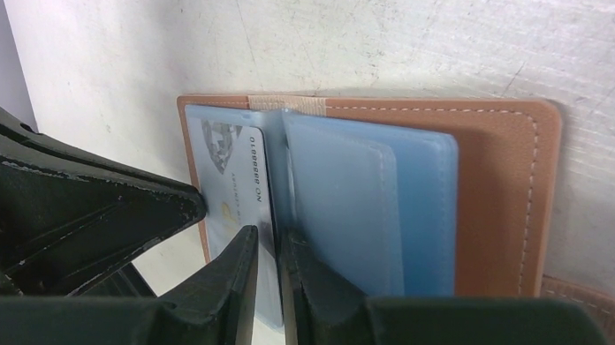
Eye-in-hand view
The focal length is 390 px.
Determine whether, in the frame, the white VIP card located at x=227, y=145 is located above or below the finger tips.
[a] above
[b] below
a

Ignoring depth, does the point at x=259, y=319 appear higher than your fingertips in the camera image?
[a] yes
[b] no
b

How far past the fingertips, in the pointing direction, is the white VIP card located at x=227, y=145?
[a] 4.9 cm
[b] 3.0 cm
b

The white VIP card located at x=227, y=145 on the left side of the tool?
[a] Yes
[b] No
a

